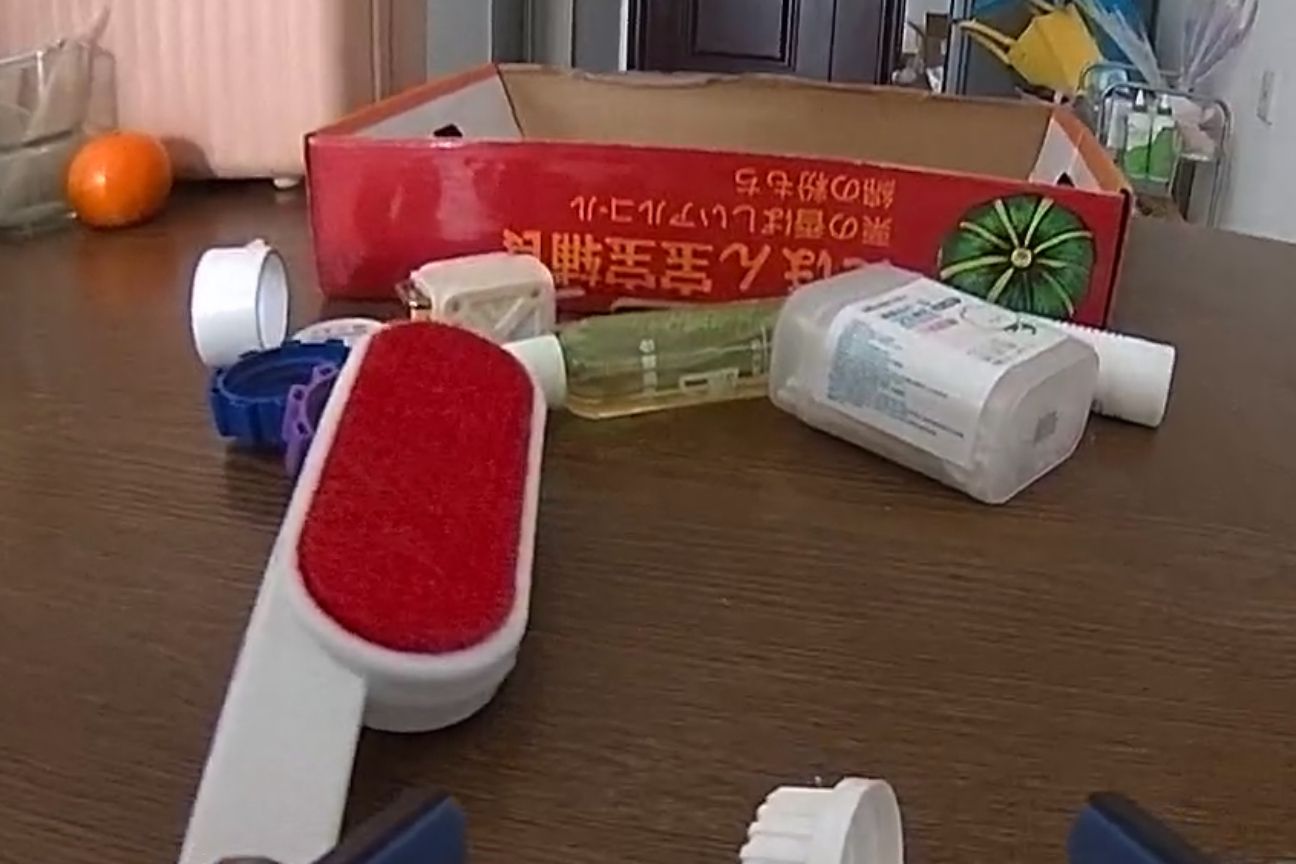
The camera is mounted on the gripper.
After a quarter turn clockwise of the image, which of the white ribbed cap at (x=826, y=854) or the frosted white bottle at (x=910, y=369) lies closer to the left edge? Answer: The white ribbed cap
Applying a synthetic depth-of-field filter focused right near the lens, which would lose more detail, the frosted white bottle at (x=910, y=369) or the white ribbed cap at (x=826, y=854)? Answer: The frosted white bottle
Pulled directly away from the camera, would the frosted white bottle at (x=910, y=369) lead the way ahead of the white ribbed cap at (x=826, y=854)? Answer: Yes
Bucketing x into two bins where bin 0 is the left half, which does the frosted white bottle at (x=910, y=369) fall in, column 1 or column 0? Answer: Column 1
